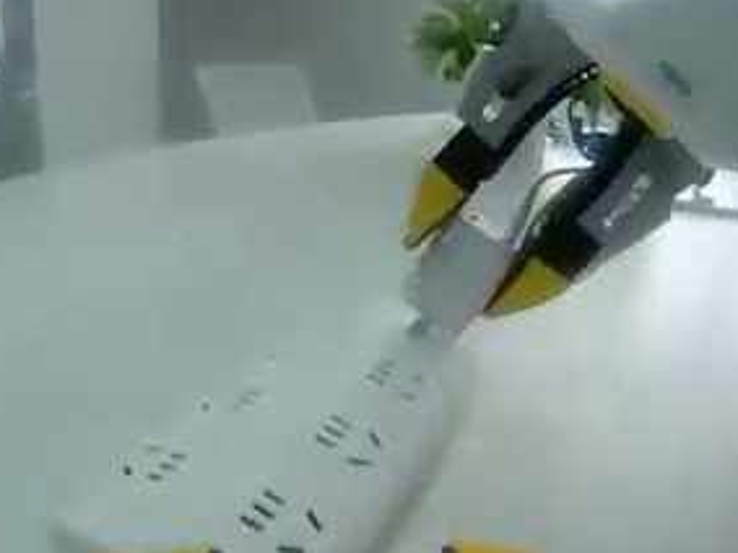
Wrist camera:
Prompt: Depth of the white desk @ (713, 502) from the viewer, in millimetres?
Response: 193 mm

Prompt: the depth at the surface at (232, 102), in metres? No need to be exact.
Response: 1.34 m

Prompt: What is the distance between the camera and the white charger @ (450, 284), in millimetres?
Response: 242 mm

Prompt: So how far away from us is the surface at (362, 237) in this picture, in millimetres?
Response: 442 mm

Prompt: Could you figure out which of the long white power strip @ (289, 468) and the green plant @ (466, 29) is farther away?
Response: the green plant

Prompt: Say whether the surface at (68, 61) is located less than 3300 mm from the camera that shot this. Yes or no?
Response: yes

